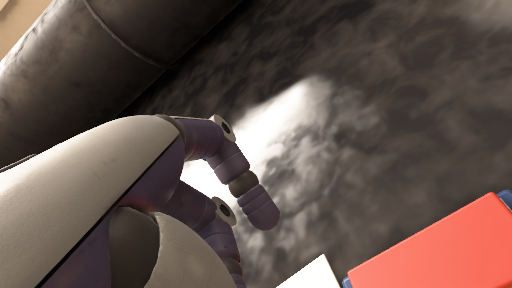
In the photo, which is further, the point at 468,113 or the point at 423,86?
the point at 423,86

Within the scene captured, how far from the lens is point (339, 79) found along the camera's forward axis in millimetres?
485

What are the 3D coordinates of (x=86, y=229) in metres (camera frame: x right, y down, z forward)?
(-0.031, 0.016, 0.069)

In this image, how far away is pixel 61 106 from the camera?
2.578 feet

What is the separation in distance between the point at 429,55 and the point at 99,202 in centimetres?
41.6

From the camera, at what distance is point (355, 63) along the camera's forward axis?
0.481 m

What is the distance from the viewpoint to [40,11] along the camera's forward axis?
2679mm

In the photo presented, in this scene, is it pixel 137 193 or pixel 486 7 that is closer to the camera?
pixel 137 193

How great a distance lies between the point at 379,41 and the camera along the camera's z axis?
474 millimetres

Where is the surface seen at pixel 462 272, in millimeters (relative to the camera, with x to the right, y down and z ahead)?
(141, 88, 258)

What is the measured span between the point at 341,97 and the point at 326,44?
4.50 inches

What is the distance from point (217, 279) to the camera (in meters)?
0.087

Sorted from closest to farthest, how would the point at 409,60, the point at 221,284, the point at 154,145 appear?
1. the point at 221,284
2. the point at 154,145
3. the point at 409,60

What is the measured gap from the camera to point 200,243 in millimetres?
89

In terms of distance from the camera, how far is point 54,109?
788 millimetres

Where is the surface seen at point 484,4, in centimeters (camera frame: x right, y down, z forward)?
(24.3, -14.8, 40.0)

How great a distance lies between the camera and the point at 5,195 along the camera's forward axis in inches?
2.59

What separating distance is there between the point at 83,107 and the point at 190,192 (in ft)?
2.384

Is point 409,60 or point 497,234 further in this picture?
point 409,60

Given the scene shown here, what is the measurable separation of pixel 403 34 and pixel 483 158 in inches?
7.80

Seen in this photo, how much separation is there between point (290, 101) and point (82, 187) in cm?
46.4

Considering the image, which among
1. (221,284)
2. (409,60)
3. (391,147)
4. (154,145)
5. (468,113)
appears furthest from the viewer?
(409,60)

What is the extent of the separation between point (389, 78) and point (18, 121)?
0.754m
